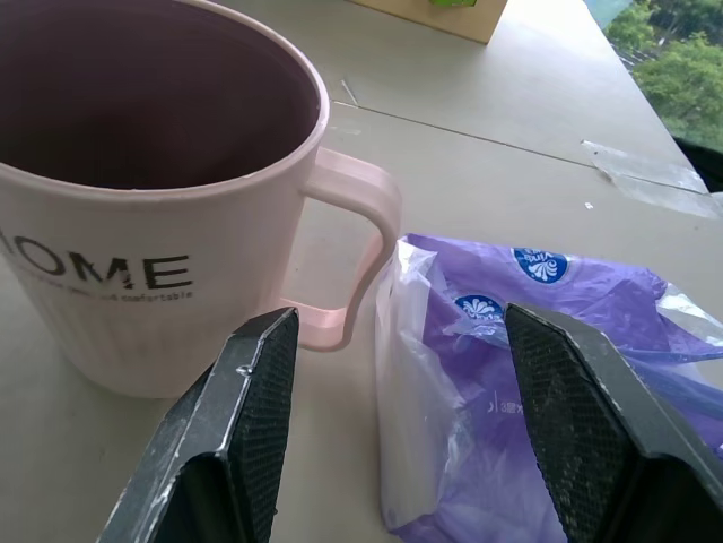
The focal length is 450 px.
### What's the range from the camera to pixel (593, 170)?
Estimated at 32.3 cm.

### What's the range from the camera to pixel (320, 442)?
Estimated at 15.5 cm.

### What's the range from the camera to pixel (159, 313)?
Estimated at 10.4 cm.

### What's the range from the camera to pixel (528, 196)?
Estimated at 28.0 cm.

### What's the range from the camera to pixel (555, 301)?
Estimated at 16.4 cm.

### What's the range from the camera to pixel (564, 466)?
Estimated at 7.3 cm.

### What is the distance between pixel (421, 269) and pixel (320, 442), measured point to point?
Just about 7.0 cm.

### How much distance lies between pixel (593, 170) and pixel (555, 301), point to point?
roughly 20.6 cm

